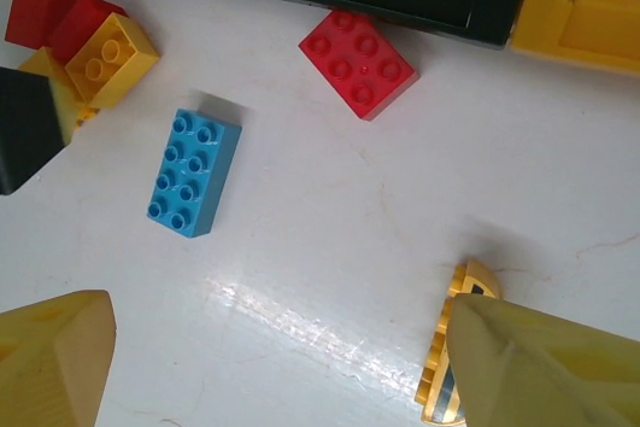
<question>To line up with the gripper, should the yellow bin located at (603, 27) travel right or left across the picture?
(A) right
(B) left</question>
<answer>B</answer>
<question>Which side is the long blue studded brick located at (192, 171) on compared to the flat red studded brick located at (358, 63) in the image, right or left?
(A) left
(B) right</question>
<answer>A</answer>
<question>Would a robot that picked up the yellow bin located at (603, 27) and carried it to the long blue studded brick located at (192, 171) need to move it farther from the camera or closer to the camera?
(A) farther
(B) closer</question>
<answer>A</answer>
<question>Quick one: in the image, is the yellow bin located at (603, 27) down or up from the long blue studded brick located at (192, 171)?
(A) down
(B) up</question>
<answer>B</answer>
